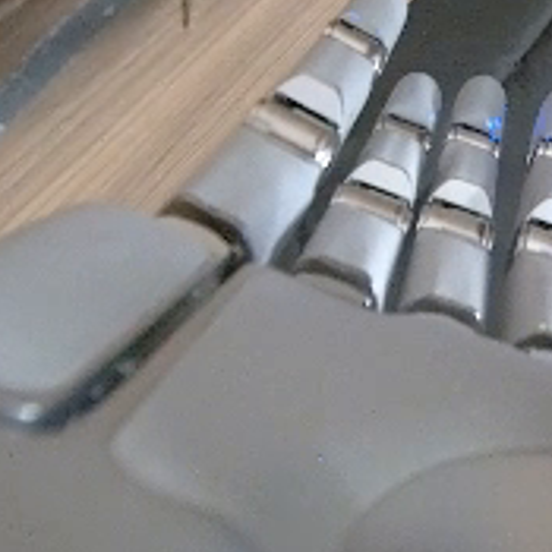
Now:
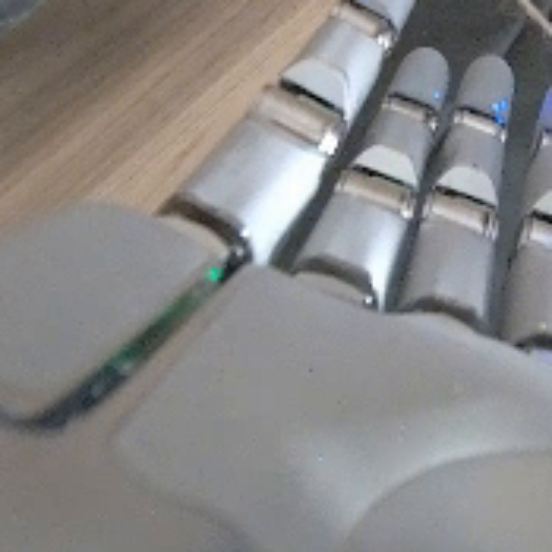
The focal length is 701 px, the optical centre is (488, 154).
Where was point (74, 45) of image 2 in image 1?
out of view
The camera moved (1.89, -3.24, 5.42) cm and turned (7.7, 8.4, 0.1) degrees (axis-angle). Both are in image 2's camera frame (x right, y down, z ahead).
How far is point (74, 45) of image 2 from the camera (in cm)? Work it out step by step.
Same point in image 1: out of view, so can't triangulate
Depth ~ 20.9 cm
